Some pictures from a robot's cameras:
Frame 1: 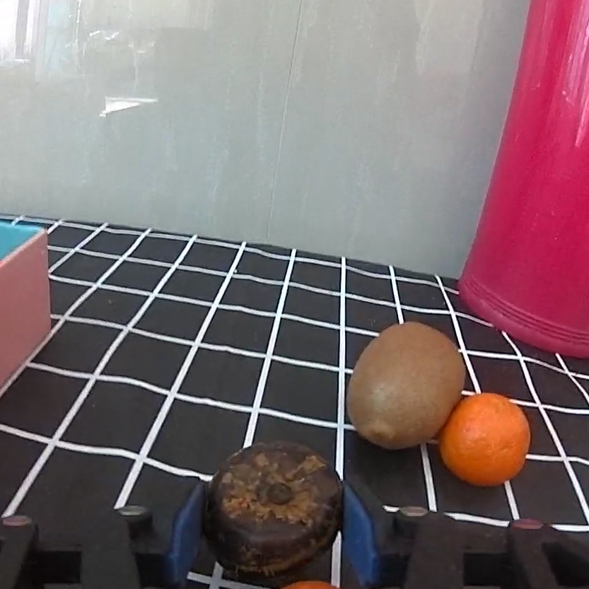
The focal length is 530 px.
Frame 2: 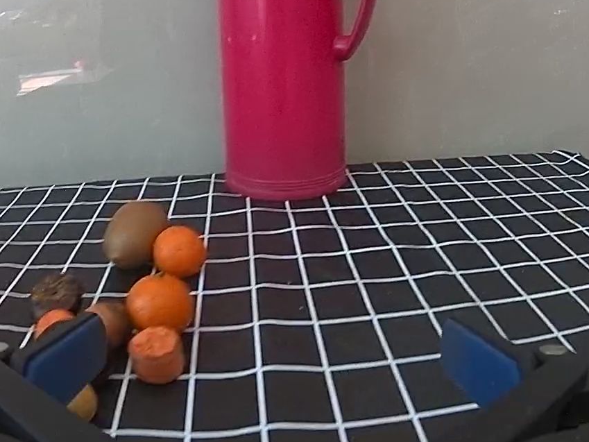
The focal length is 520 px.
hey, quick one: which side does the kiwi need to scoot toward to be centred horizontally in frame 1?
Left.
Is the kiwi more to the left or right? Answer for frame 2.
Left.
